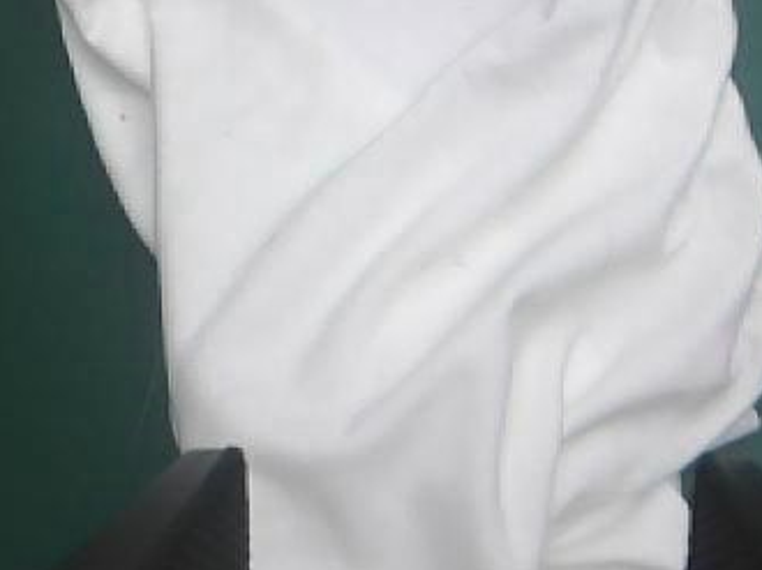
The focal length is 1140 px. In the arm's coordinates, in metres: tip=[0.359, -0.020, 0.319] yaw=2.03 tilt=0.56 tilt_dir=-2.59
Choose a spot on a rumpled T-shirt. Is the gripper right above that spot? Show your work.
Rumpled T-shirt: at (437, 197)
Where the gripper would land: (495, 489)
Error right in the picture ≈ -0.019 m
Error up in the picture ≈ 0.088 m
Picture right, in the arm's axes = (cos(yaw), sin(yaw)) = (cos(2.03), sin(2.03)) = (-0.443, 0.896)
Picture up, in the arm's axes = (-sin(yaw), cos(yaw)) = (-0.896, -0.443)
Move = error right · picture right + error up · picture up = -0.019 · (-0.443, 0.896) + 0.088 · (-0.896, -0.443) = (-0.070, -0.056) m
Goal = tip + move = (0.359, -0.020) + (-0.070, -0.056) = (0.289, -0.076) m
Length of the move = √((-0.070)² + (-0.056)²) = 0.090 m
Lined up (within 0.02 m)? 0.090 ≥ 0.02, so no
